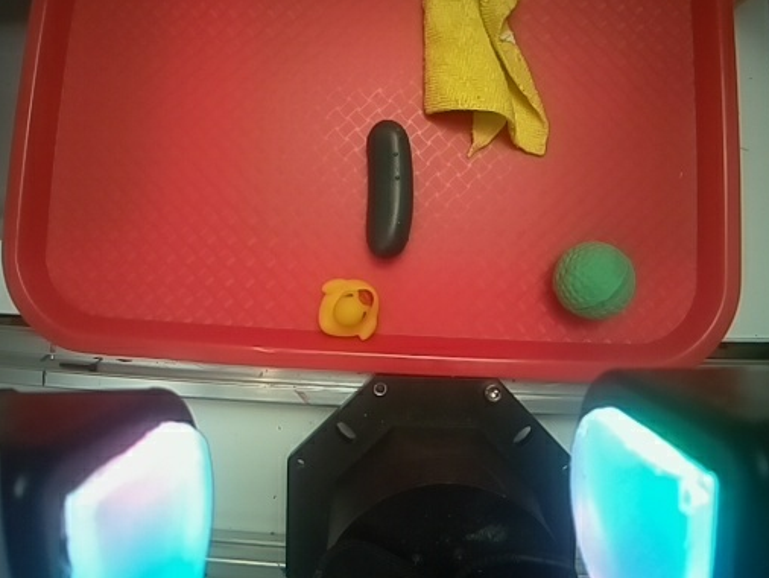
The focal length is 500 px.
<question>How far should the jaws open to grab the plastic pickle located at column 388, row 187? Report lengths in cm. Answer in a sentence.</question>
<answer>For the plastic pickle located at column 388, row 187, the width is 2.4 centimetres.</answer>
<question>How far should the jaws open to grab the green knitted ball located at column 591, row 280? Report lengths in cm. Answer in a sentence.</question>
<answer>For the green knitted ball located at column 591, row 280, the width is 4.0 centimetres.</answer>
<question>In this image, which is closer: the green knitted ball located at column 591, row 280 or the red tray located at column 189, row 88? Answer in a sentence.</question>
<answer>Between the green knitted ball located at column 591, row 280 and the red tray located at column 189, row 88, the lens is nearest to the green knitted ball.</answer>
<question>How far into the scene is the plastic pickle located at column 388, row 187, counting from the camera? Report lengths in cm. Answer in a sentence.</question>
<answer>Seen from the camera, the plastic pickle located at column 388, row 187 lies at a depth of 26.6 centimetres.</answer>
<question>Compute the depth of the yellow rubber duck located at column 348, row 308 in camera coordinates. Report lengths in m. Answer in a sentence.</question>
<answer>The distance between the lens and the yellow rubber duck located at column 348, row 308 is 0.264 metres.</answer>
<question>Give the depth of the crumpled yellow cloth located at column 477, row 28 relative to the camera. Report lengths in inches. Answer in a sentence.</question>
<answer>The distance between the lens and the crumpled yellow cloth located at column 477, row 28 is 10.6 inches.</answer>
